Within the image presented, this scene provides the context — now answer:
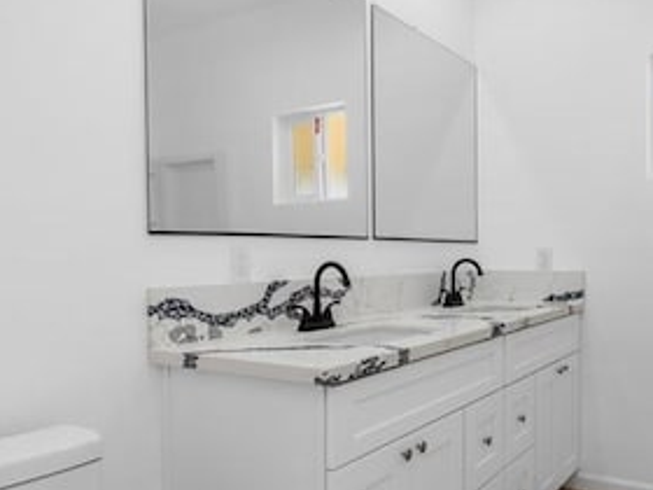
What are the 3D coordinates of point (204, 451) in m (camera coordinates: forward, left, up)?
(1.47, 0.27, -0.49)

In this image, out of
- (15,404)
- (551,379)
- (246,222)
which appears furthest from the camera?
(551,379)

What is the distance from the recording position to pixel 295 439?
1.28 metres

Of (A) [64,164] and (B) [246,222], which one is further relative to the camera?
(B) [246,222]

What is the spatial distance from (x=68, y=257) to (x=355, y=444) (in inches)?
29.9

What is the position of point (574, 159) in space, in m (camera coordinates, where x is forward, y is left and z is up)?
(2.54, -1.16, 0.39)

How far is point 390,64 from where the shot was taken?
240cm

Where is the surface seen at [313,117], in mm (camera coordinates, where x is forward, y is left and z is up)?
(2106, 19, 441)

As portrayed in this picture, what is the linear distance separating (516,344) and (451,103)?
1278 mm

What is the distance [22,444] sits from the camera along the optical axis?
47.9 inches

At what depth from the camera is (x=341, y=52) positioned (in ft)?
7.14

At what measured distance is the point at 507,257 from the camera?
2751mm

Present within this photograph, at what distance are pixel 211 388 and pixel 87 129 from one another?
0.66 metres

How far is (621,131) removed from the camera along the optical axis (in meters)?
2.40

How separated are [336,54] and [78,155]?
1.03 m

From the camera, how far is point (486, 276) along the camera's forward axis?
9.12 ft

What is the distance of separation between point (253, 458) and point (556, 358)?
1428 mm

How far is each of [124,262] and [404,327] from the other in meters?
0.89

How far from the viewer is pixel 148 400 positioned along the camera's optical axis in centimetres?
157

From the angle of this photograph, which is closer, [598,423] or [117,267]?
[117,267]

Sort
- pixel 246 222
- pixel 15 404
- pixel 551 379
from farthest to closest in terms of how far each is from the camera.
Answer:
pixel 551 379 > pixel 246 222 > pixel 15 404

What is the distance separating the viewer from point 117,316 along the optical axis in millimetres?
1523

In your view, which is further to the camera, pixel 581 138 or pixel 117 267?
pixel 581 138
